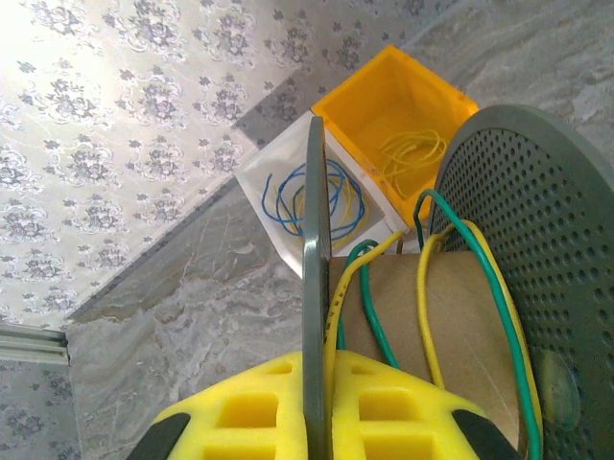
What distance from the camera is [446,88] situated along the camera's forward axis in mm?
384

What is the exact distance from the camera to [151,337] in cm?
52.6

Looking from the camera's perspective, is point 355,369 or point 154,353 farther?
point 154,353

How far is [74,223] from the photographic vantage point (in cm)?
50.1

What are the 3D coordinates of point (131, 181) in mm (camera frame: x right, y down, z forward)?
(-240, -65, 500)

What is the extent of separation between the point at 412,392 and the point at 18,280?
0.62 meters

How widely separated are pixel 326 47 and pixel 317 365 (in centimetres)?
51.1

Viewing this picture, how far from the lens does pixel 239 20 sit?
0.42 m

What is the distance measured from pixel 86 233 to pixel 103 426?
10.42 inches

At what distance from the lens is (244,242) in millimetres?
520

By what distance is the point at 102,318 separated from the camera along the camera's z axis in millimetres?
582

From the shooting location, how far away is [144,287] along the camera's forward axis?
1.864 ft

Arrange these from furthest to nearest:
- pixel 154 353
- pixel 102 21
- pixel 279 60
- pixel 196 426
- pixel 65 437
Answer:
pixel 65 437 → pixel 154 353 → pixel 279 60 → pixel 102 21 → pixel 196 426

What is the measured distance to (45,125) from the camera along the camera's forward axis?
0.40m

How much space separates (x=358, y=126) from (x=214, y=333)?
1.073ft

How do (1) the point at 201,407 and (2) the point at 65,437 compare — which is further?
(2) the point at 65,437

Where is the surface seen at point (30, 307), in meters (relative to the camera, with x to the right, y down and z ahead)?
(-0.427, 0.116, 0.564)

